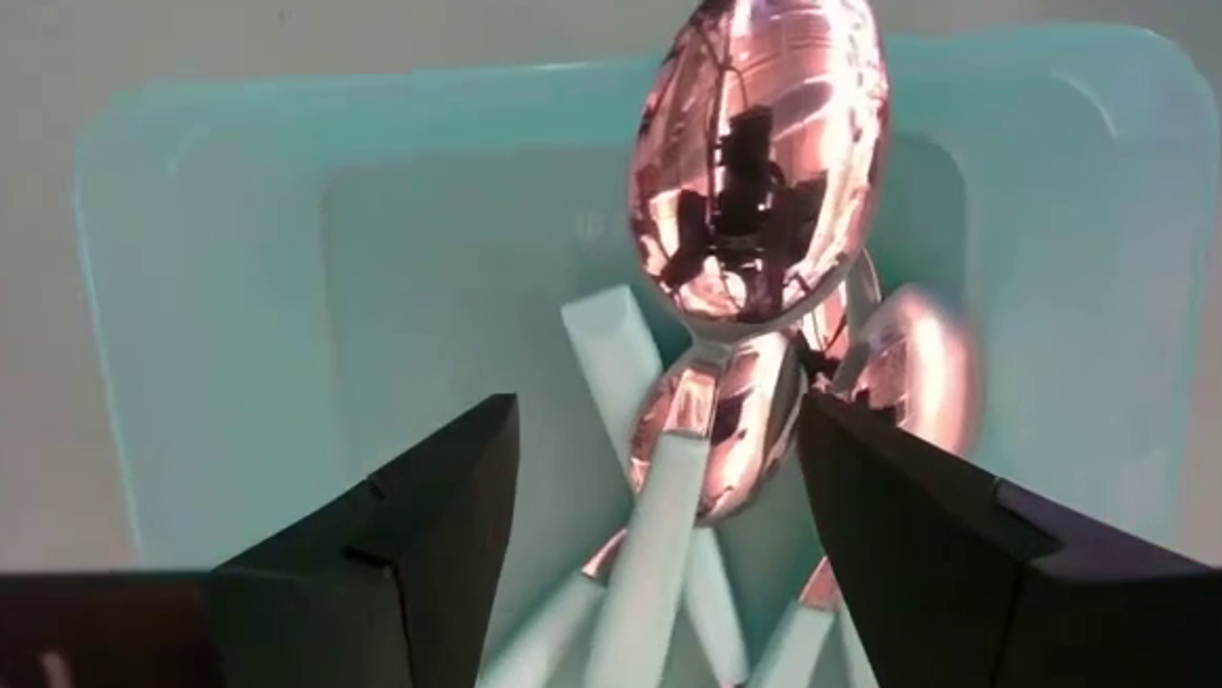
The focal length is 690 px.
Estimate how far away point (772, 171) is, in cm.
10.6
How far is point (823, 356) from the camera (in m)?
0.16
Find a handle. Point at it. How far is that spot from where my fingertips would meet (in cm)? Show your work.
Where the fingertips would meet: at (678, 431), depth ≈ 10.9 cm
Handle: at (636, 621), depth ≈ 16.4 cm
Forward = object depth - fingertip depth = 16.4 - 10.9 = 5.5 cm
Right of the fingertips ≈ -0.5 cm
Down from the fingertips ≈ 5.5 cm
Total distance = sqrt(forward^2 + right^2 + down^2) = sqrt(5.5^2 + (-0.5)^2 + 5.5^2) = 7.8 cm
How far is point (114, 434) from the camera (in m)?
0.21
